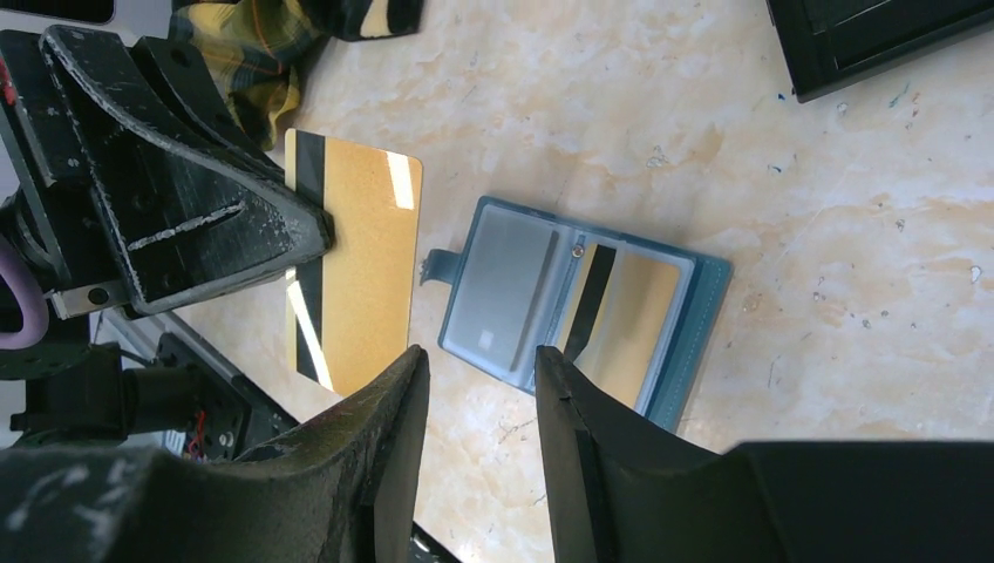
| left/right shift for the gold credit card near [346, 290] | 4.3 cm left. |
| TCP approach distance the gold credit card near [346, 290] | 2.0 cm. |
